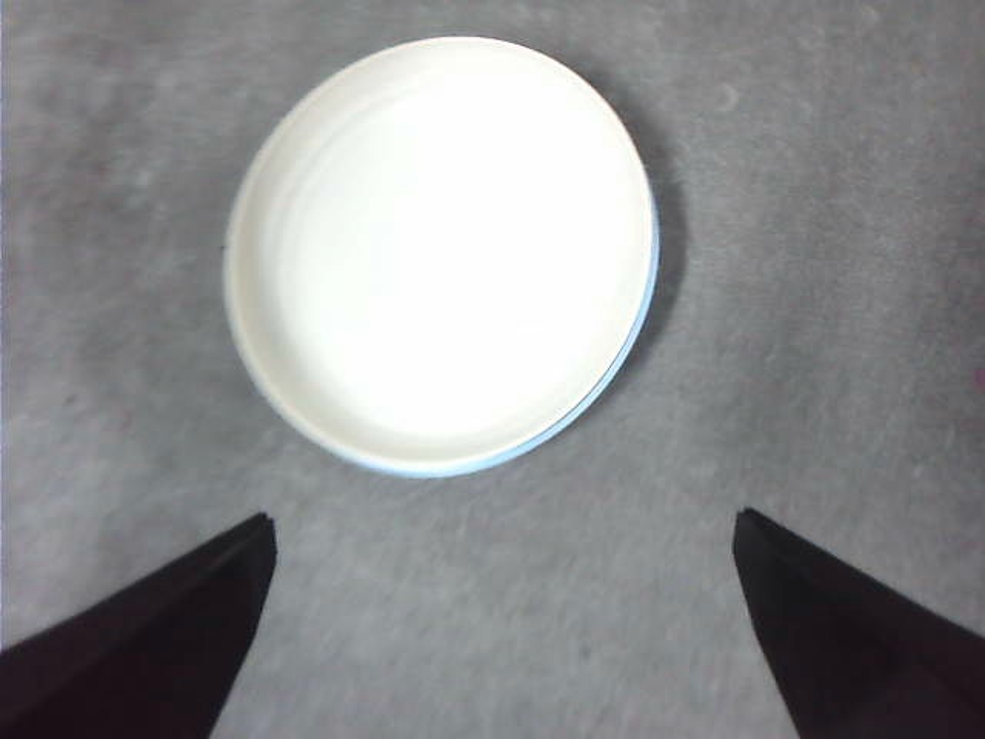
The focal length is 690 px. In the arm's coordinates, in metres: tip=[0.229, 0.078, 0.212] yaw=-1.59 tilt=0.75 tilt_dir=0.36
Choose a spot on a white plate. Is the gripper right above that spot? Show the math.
White plate: at (442, 237)
Going straight down, the gripper lands at: (648, 568)
Offset right in the picture ≈ -0.091 m
Offset up in the picture ≈ 0.159 m
Picture right, in the arm's axes = (cos(yaw), sin(yaw)) = (cos(-1.59), sin(-1.59)) = (-0.019, -1.000)
Picture up, in the arm's axes = (-sin(yaw), cos(yaw)) = (1.000, -0.019)
Move = offset right × picture right + offset up × picture up = -0.091 × (-0.019, -1.000) + 0.159 × (1.000, -0.019) = (0.161, 0.088) m
Goal = tip + move = (0.229, 0.078) + (0.161, 0.088) = (0.390, 0.166) m
Length of the move = √(0.161² + 0.088²) = 0.183 m
Lined up (within 0.02 m)? 0.183 ≥ 0.02, so no
